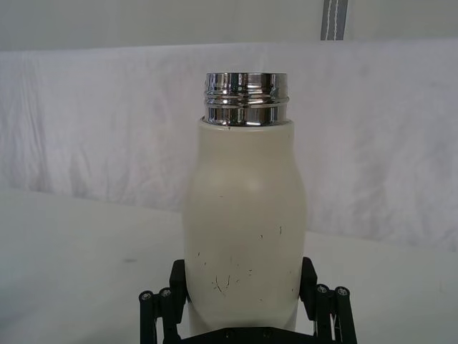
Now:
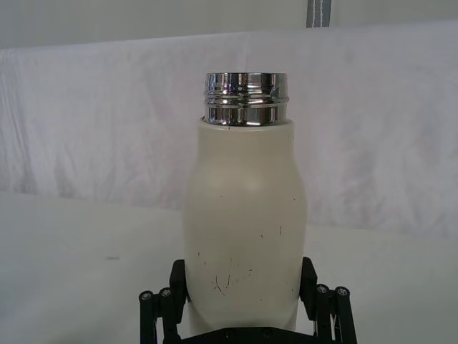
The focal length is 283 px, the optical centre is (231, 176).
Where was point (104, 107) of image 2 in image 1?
[119, 110]
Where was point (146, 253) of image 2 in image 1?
[158, 256]
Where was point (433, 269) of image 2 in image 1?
[440, 284]
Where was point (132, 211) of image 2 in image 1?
[144, 214]
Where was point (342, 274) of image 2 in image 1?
[349, 286]
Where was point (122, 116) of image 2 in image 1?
[136, 120]
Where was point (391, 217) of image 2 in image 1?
[400, 229]
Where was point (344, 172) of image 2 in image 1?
[354, 182]
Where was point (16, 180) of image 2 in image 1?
[31, 178]
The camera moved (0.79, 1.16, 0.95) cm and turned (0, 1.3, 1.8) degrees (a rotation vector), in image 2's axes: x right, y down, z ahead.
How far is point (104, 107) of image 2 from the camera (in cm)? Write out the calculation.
In image 1: (119, 110)
Lens distortion: small
Without the rotation = (119, 110) rotated by (0, -1.3, -1.8) degrees = (109, 113)
Disparity in y = 113 - 107 = 6 px, too small to triangulate
Estimated depth ~ 56.9 cm
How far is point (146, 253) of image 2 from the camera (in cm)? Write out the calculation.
In image 1: (158, 256)
Lens distortion: small
Without the rotation = (158, 256) rotated by (0, -1.3, -1.8) degrees = (154, 259)
Disparity in x = 154 - 146 = 8 px, too small to triangulate
Estimated depth ~ 38.8 cm
